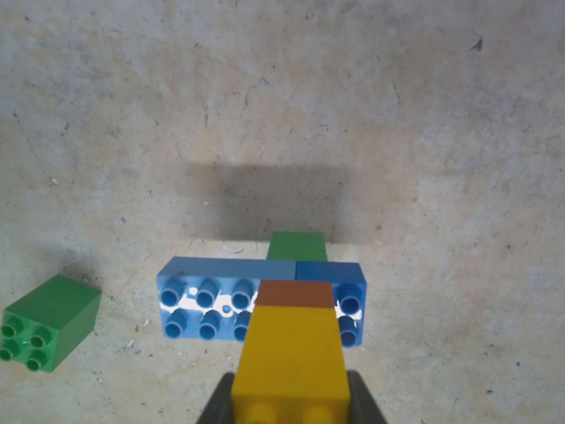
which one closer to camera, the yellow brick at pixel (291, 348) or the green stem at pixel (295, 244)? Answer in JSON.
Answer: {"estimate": "yellow brick"}
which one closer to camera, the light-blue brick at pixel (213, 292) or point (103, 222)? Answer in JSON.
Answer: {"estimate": "light-blue brick at pixel (213, 292)"}
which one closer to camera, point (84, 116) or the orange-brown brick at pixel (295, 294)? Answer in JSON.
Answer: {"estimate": "orange-brown brick at pixel (295, 294)"}
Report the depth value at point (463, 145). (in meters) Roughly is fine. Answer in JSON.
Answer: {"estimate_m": 0.17}
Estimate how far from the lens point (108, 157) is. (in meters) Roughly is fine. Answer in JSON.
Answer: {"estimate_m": 0.19}
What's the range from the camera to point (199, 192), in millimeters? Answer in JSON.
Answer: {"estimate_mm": 188}
